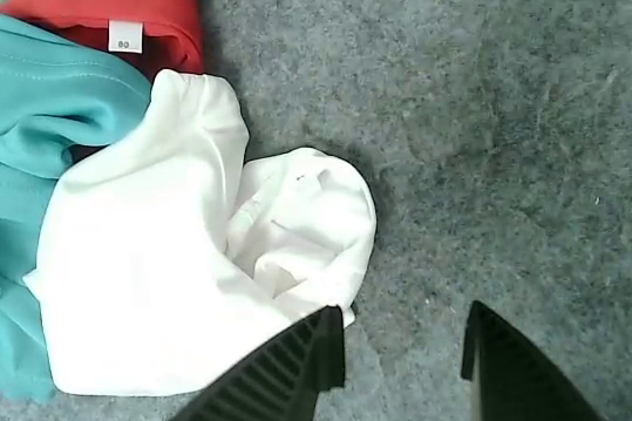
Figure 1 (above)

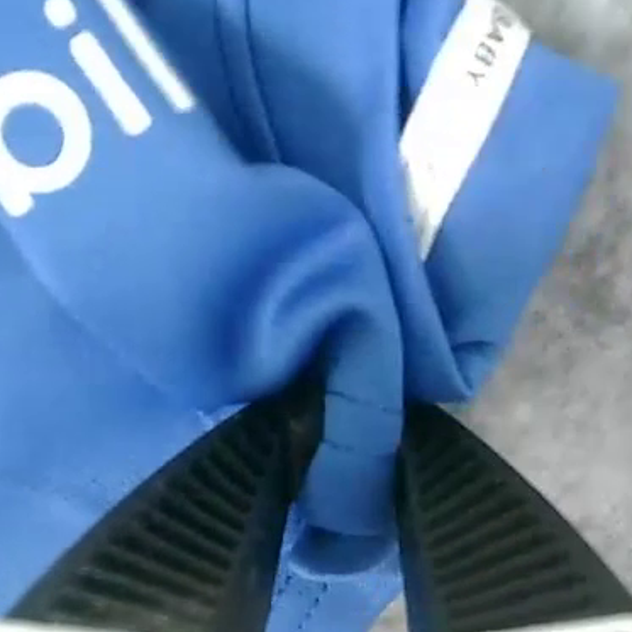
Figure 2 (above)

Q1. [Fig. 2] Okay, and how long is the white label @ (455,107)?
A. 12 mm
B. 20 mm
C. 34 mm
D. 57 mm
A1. C.

